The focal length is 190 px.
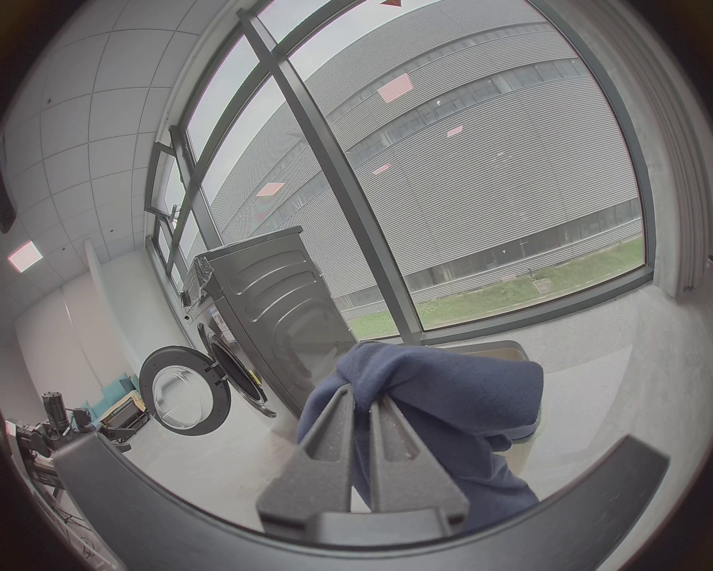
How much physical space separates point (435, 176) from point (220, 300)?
3.078 feet

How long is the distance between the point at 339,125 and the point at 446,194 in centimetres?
65.4

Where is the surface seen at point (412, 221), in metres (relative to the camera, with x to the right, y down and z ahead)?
(0.269, -0.308, 0.895)

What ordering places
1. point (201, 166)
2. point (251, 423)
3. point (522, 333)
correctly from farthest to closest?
point (201, 166), point (251, 423), point (522, 333)

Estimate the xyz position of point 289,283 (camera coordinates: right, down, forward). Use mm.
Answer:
(-218, -4, 600)

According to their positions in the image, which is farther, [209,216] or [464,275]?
[209,216]

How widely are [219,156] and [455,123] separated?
5.934ft

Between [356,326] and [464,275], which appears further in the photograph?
[356,326]

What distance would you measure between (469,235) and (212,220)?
2.160m

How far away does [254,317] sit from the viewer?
0.475m

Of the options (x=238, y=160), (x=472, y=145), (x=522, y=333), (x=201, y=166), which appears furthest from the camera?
(x=201, y=166)

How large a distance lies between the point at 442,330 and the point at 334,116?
4.273 ft

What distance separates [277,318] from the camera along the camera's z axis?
1.751ft

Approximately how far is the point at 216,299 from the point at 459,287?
100.7 centimetres

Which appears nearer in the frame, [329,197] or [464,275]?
[464,275]

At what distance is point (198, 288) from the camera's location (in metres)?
0.395

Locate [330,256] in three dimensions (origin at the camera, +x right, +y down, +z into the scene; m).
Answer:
(-0.162, -0.174, 1.158)

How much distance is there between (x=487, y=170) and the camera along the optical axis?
659 mm

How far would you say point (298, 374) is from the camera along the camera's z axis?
0.528 metres

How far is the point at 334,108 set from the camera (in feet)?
2.587

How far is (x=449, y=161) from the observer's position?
71.3cm

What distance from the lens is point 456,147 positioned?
0.673 metres

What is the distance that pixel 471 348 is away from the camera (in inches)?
16.39
